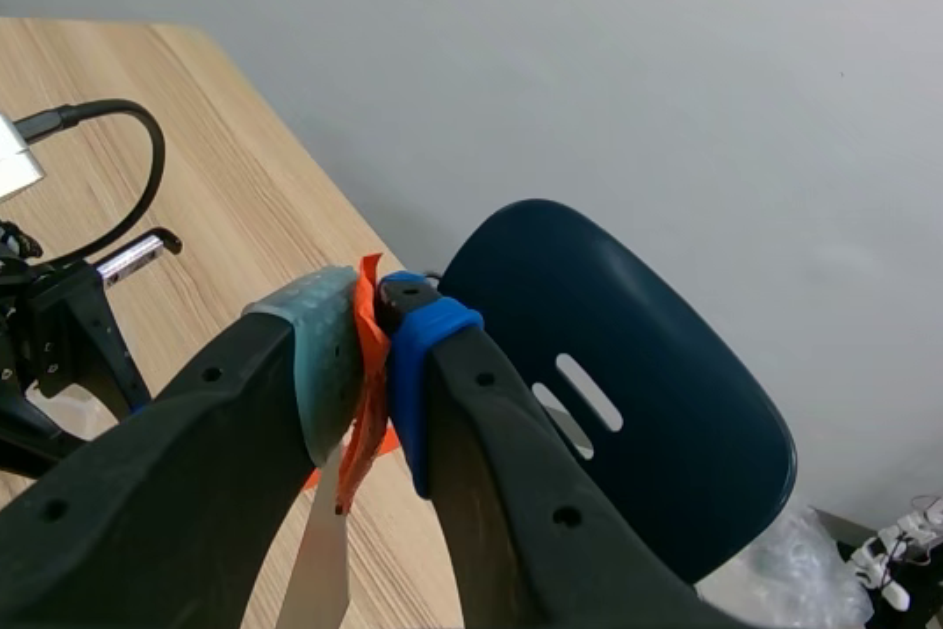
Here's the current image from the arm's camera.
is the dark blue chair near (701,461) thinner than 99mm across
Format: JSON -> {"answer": false}
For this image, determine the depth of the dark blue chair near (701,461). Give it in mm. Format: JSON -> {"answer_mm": 694}
